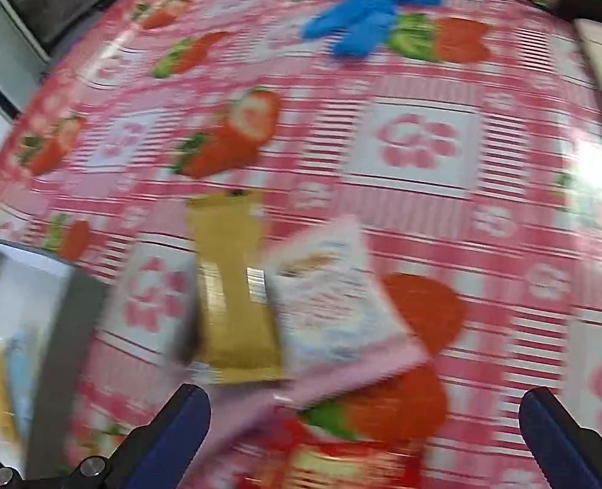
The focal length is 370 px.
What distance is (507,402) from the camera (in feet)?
0.406

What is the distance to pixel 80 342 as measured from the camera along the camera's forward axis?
195 mm

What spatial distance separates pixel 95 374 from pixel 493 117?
0.286 meters

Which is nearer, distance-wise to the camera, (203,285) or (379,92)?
(203,285)

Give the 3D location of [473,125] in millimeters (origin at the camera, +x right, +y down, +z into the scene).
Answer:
(98, -73, 195)

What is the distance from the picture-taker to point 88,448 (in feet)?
0.568

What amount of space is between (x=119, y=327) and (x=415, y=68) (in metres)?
0.256

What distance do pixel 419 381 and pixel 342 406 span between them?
34mm

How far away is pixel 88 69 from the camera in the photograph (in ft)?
1.233

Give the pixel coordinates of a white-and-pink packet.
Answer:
(335, 303)

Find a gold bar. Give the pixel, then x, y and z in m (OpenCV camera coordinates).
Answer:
(232, 303), at (-0.030, 0.025, 0.156)

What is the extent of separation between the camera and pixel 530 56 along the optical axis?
0.213 m

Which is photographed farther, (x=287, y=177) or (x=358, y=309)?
(x=287, y=177)

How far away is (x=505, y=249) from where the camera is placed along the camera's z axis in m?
0.155

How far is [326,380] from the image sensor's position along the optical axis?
0.460 ft

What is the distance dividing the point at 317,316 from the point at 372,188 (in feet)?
0.264

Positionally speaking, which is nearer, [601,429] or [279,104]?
[601,429]

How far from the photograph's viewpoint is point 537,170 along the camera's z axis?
169 mm

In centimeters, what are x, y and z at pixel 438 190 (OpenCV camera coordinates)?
(7.0, -2.9, 18.1)
